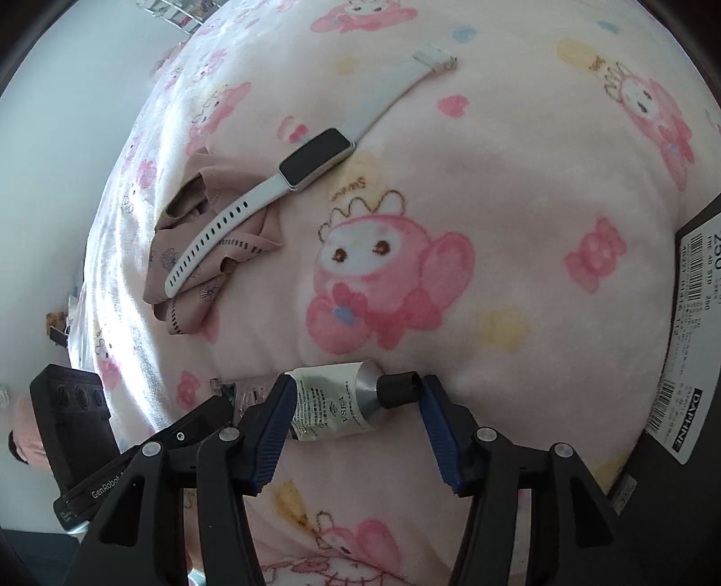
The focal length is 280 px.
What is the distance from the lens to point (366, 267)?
12.2cm

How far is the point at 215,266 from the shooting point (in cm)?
14.5

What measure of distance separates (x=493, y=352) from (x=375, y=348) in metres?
0.049

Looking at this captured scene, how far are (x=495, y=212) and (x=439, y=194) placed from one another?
25 millimetres

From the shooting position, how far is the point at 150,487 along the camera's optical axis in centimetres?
4.7

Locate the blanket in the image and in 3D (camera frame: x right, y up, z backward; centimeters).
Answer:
[518,235], at (6.3, 2.9, -9.3)

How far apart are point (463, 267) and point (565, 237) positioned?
0.150ft

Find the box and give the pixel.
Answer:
[694, 361]

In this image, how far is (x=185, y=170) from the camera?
154 millimetres

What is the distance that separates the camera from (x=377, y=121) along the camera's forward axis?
0.121 m

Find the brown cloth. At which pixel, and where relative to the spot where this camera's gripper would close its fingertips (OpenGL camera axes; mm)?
(198, 271), offset (-97, 59, -19)

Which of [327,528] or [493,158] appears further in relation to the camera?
[327,528]

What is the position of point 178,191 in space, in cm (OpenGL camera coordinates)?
(-12.3, 8.0, -15.0)

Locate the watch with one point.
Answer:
(271, 189)

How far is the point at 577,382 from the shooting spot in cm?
8.0

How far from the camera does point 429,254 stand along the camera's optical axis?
0.108 m

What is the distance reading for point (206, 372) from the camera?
16.4 centimetres

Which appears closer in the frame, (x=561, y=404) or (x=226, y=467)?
(x=226, y=467)

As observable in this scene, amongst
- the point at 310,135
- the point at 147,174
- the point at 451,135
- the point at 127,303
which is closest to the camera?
the point at 451,135

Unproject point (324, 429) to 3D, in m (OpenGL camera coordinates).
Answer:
(-0.015, -0.055, -0.117)

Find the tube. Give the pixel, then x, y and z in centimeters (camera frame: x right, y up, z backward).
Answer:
(336, 404), at (-0.9, -4.1, -11.4)

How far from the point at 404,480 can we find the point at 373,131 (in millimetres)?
169
